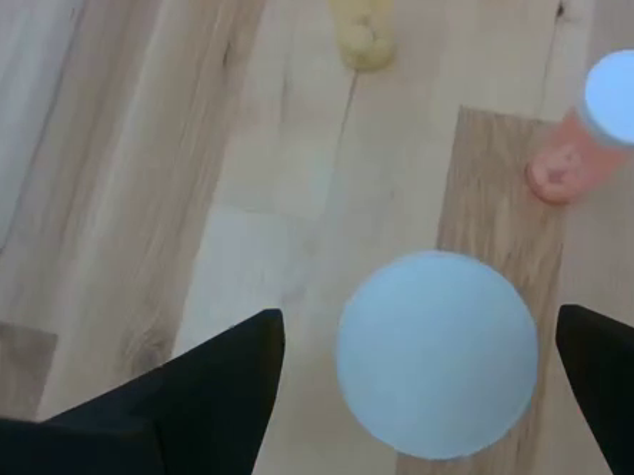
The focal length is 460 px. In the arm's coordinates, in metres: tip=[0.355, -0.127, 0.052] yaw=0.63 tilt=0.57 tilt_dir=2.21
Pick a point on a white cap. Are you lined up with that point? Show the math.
White cap: pixel (439, 355)
Going straight down, the gripper lands at: (418, 327)
Gap right in the image ≈ 0.004 m
Gap up in the image ≈ -0.006 m
Image right, in the arm's axes = (cos(yaw), sin(yaw)) = (cos(0.63), sin(0.63)) = (0.808, 0.589)
Image up, in the arm's axes = (-sin(yaw), cos(yaw)) = (-0.589, 0.808)
Move = gap right × image right + gap up × image up = 0.004 × (0.808, 0.589) + (-0.006) × (-0.589, 0.808) = (0.007, -0.002) m
Goal = tip + move = (0.355, -0.127) + (0.007, -0.002) = (0.362, -0.129) m
Length of the move = √(0.007² + (-0.002)²) = 0.007 m
Lined up (within 0.02 m)? 0.007 < 0.02, so yes
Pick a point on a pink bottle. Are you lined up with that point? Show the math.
Pink bottle: pixel (586, 144)
Going straight down, the gripper lands at: (418, 327)
Gap right in the image ≈ 0.048 m
Gap up in the image ≈ 0.050 m
Image right, in the arm's axes = (cos(yaw), sin(yaw)) = (cos(0.63), sin(0.63)) = (0.808, 0.589)
Image up, in the arm's axes = (-sin(yaw), cos(yaw)) = (-0.589, 0.808)
Move = gap right × image right + gap up × image up = 0.048 × (0.808, 0.589) + 0.050 × (-0.589, 0.808) = (0.009, 0.069) m
Goal = tip + move = (0.355, -0.127) + (0.009, 0.069) = (0.364, -0.058) m
Length of the move = √(0.009² + 0.069²) = 0.070 m
Lined up (within 0.02 m)? 0.070 ≥ 0.02, so no
